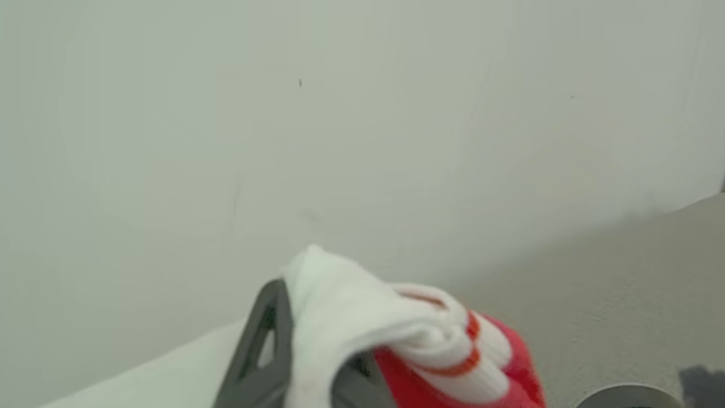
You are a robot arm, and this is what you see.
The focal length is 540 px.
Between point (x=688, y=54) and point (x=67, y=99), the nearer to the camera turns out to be point (x=67, y=99).
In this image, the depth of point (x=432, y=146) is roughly 0.787 m.
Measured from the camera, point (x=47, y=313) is 0.487 m away.
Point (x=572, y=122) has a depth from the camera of 0.994 m.
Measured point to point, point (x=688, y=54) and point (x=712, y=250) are 0.544 m apart.
